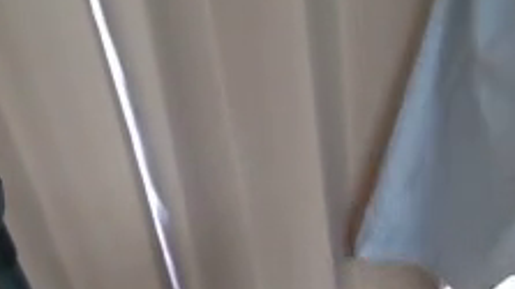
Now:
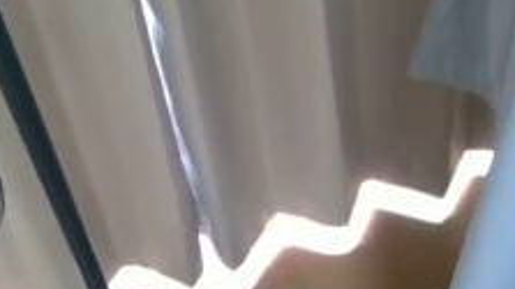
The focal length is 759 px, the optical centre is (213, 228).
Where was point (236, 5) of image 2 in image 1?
[238, 179]
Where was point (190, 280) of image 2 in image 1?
out of view
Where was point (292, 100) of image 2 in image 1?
[289, 254]
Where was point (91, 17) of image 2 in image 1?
[98, 203]
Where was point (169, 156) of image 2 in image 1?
out of view
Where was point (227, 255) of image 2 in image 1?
out of view
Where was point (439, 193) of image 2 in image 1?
out of view
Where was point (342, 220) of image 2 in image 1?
out of view
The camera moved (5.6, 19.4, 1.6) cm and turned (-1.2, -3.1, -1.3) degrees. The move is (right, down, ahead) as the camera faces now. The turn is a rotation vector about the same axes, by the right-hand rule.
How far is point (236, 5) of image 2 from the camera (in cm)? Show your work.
Match in image 1: (238, 179)
Lens distortion: small
With the camera's turn undone = (238, 179) rotated by (1.2, 3.1, 1.3) degrees = (281, 164)
Parallax in y = 164 - 5 = 159 px
Pixels from centre = 164 - 228 = -64 px
Depth = (focal length * move down - pixels from centre * move ahead) / parallax = (759 * 19.4 - (-64) * 1.6) / 159 = (14724.6 - (-102.4)) / 159 = 14827 / 159 = 93.3 cm
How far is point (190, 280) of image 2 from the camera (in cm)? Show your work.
Match in image 1: out of view, so can't triangulate
Depth: about 120.8 cm
